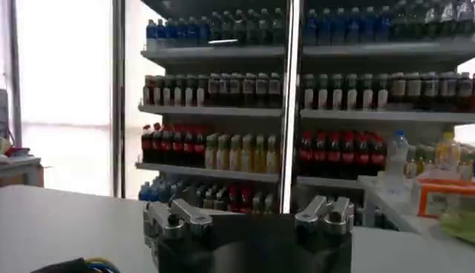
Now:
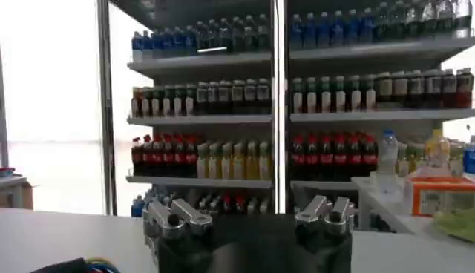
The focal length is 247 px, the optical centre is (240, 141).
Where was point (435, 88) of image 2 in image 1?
[449, 91]
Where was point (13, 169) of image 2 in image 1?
[28, 149]
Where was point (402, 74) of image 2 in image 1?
[417, 75]
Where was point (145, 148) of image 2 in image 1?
[155, 136]
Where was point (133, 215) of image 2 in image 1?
[140, 199]
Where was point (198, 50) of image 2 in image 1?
[211, 41]
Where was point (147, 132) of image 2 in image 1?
[157, 120]
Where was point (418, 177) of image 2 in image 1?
[426, 179]
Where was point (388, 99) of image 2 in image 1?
[400, 100]
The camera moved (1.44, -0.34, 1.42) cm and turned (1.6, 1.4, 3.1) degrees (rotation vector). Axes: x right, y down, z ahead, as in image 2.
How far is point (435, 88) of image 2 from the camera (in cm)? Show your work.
In image 1: (449, 91)
Lens distortion: small
With the camera's turn undone = (449, 91) rotated by (-1.6, -1.4, -3.1) degrees = (435, 88)
Shift in x = 435 - 435 = 0 px, too small to triangulate
Estimated depth ≈ 118.8 cm
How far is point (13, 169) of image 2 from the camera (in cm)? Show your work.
In image 1: (28, 149)
Lens distortion: small
With the camera's turn undone = (28, 149) rotated by (-1.6, -1.4, -3.1) degrees = (18, 168)
Shift in x = 18 - 13 = 5 px, too small to triangulate
Estimated depth ≈ 130.6 cm
